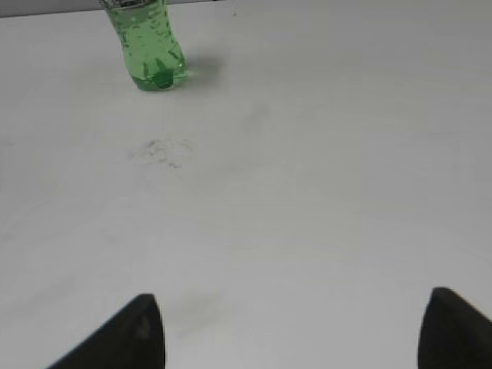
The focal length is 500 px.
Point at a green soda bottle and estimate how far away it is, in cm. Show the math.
Position in the image: (154, 56)
Edge pixels: (123, 48), (170, 30)
Span in pixels = √((170 - 123)² + (48 - 30)²) = 50 px
Physical span ≈ 4.9 cm
Distance = focal length × physical span / span in pixels = 500 × 4.9 / 50 = 49.0 cm
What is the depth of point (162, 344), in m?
0.119
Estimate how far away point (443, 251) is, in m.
0.400
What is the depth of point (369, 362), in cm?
35.1
